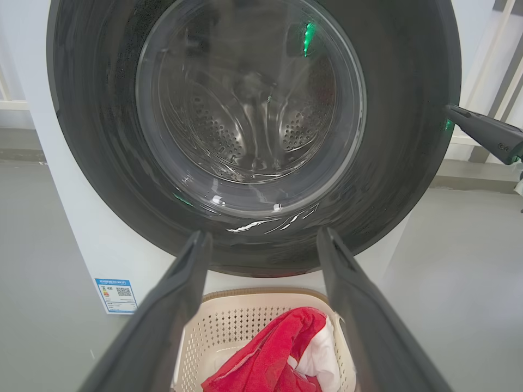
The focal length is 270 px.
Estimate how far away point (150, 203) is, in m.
0.401
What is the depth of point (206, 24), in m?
0.320
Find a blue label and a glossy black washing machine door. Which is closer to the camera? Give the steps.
Blue label: pixel (116, 296), depth ≈ 54.4 cm
Glossy black washing machine door: pixel (404, 135), depth ≈ 34.3 cm
Depths: 34.3 < 54.4
Closer to the camera: glossy black washing machine door
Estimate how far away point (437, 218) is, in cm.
108.4
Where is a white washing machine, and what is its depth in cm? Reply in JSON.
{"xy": [88, 218], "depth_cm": 44.1}
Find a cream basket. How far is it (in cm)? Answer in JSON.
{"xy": [230, 327], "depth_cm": 53.8}
